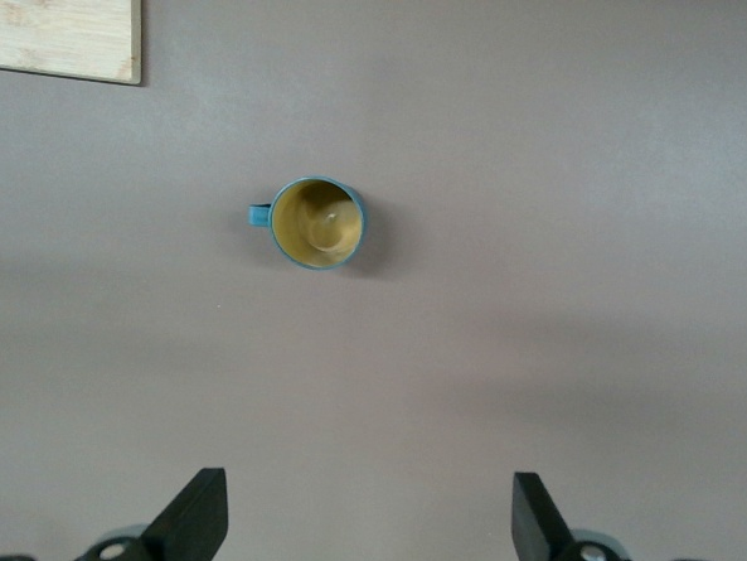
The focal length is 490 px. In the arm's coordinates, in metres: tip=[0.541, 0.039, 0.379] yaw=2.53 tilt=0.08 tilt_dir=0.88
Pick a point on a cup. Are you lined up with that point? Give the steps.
Cup: pixel (315, 219)
Spot straight below the gripper: (395, 290)
Offset right in the image ≈ -0.083 m
Offset up in the image ≈ 0.077 m
Image right, in the arm's axes = (cos(yaw), sin(yaw)) = (cos(2.53), sin(2.53)) = (-0.819, 0.574)
Image up, in the arm's axes = (-sin(yaw), cos(yaw)) = (-0.574, -0.819)
Move = offset right · image right + offset up · image up = -0.083 · (-0.819, 0.574) + 0.077 · (-0.574, -0.819) = (0.024, -0.111) m
Goal = tip + move = (0.541, 0.039) + (0.024, -0.111) = (0.565, -0.072) m
Length of the move = √(0.024² + (-0.111)²) = 0.114 m
Lined up (within 0.02 m)? 0.114 ≥ 0.02, so no
